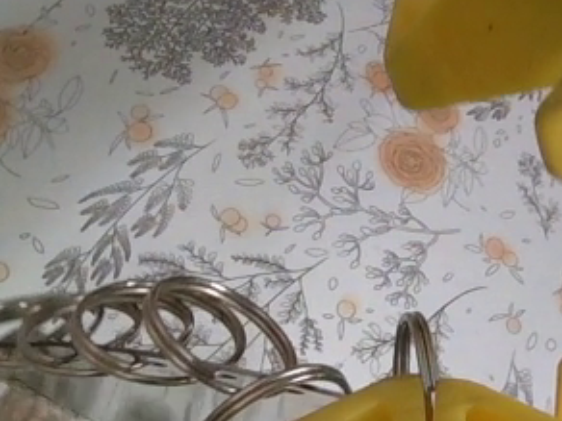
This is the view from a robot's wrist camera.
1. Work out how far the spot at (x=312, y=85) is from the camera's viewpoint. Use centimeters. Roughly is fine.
I'd estimate 41 centimeters.
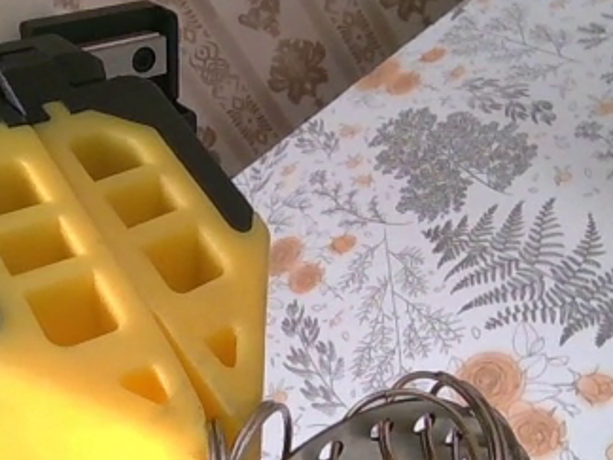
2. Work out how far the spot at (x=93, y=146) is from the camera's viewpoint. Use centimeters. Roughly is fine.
I'd estimate 12 centimeters.
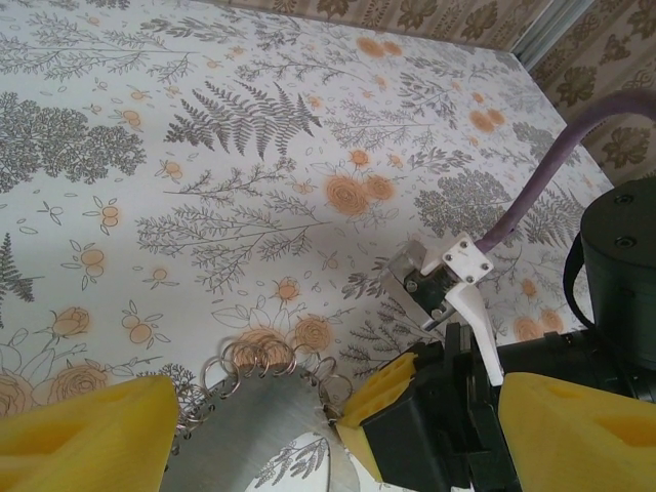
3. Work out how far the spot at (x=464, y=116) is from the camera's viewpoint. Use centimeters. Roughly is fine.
I'd estimate 54 centimeters.
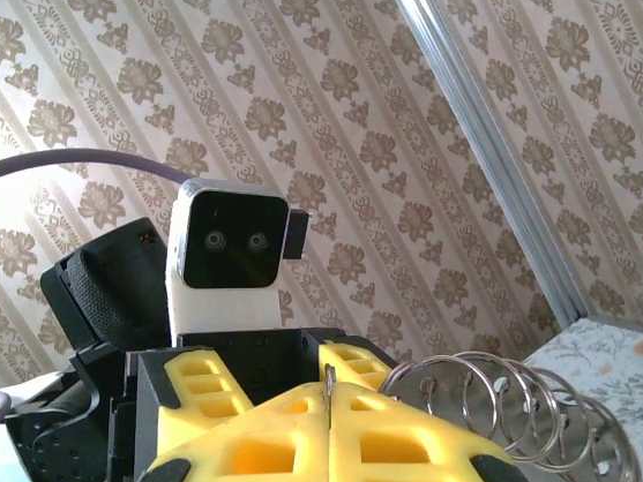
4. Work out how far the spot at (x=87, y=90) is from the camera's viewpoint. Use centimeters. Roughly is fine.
I'd estimate 66 centimeters.
